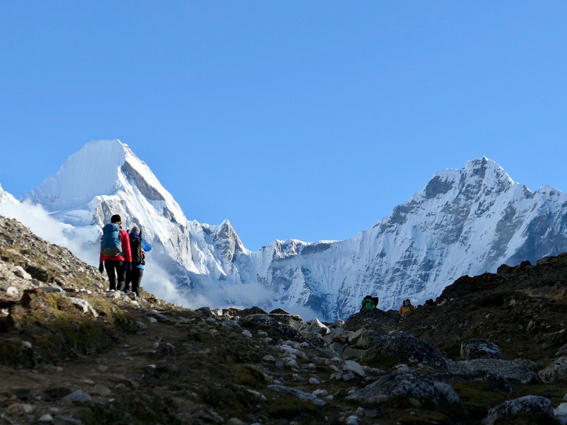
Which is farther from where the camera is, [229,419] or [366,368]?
[366,368]

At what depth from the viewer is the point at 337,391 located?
457 inches

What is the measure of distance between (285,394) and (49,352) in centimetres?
420

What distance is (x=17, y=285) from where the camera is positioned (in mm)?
12359

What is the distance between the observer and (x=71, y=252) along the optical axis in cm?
2478

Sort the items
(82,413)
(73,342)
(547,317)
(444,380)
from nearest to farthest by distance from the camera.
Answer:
(82,413), (73,342), (444,380), (547,317)

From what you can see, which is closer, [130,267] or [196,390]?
[196,390]

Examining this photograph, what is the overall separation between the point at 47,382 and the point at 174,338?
5656 mm

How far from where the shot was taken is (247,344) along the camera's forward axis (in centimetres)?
1533

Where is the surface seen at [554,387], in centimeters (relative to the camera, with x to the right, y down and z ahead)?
(605, 391, 1336)

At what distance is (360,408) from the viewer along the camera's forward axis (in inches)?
396

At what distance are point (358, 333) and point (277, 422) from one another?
13.7 m

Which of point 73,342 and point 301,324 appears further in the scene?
point 301,324

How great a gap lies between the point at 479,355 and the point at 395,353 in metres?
3.68

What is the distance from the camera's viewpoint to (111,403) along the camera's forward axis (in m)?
7.81

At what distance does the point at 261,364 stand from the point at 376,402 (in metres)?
3.87

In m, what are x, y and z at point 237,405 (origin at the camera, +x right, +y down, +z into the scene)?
(-0.72, 3.05, 9.46)

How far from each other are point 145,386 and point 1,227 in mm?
12770

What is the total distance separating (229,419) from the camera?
876cm

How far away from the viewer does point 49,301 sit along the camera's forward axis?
35.4 ft

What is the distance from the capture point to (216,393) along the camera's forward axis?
31.4ft

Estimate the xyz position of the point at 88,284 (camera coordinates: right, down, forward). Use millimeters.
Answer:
(-5936, 2183, 18339)

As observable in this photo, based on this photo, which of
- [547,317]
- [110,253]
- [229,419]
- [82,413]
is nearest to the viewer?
[82,413]
